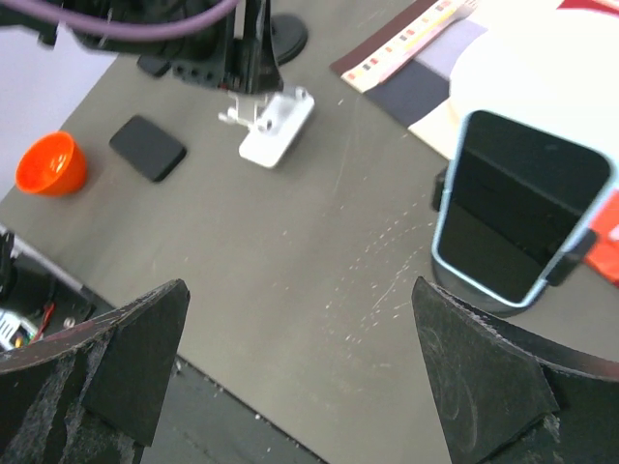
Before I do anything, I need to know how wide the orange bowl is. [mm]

About 108 millimetres

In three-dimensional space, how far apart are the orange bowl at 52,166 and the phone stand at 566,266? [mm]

About 727 millimetres

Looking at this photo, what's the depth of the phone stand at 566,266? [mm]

About 208 millimetres

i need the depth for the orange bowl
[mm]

About 632 millimetres

